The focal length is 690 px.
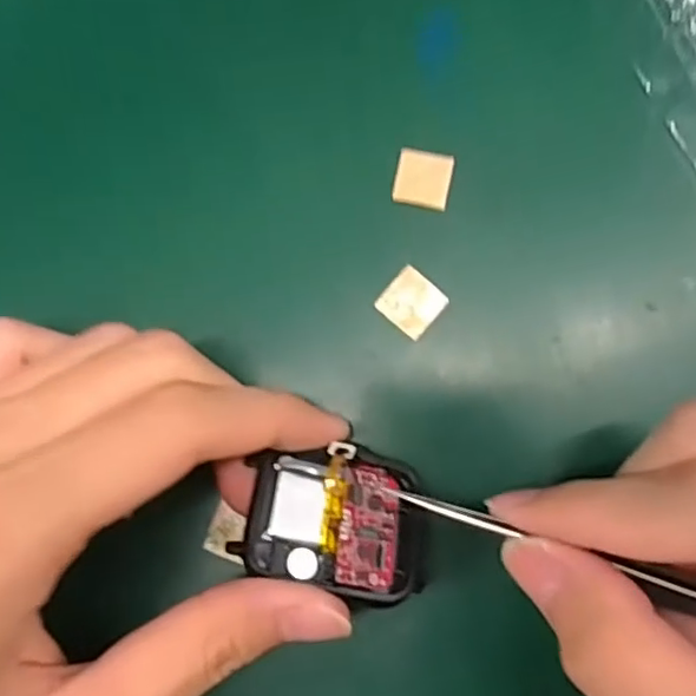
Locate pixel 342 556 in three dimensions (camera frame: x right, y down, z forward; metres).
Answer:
(-0.001, 0.051, 0.171)

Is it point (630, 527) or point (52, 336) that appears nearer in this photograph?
point (630, 527)

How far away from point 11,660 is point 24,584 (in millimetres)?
21

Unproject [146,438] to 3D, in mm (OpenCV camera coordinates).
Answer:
(-41, 18, 141)

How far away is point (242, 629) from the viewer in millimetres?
154

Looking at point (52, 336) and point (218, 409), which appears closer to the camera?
point (218, 409)

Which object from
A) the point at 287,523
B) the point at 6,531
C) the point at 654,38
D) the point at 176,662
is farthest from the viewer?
the point at 654,38

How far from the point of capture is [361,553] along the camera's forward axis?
0.17 meters

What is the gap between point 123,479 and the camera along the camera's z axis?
138mm

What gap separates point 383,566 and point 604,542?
0.178 ft

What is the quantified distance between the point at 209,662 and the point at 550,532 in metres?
0.08

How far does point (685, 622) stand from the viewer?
0.516ft

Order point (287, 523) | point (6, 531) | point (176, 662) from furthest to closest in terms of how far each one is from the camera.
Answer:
point (287, 523) > point (176, 662) > point (6, 531)

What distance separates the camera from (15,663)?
13.8 centimetres

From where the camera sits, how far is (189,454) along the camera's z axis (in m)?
0.15

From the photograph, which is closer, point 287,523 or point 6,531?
point 6,531

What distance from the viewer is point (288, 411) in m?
0.17

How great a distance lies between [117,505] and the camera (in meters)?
0.14

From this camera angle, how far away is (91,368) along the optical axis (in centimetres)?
15.9

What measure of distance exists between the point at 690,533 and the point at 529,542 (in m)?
0.04

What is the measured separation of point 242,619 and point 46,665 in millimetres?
41

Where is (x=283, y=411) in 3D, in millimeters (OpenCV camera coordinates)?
(-15, 15, 166)
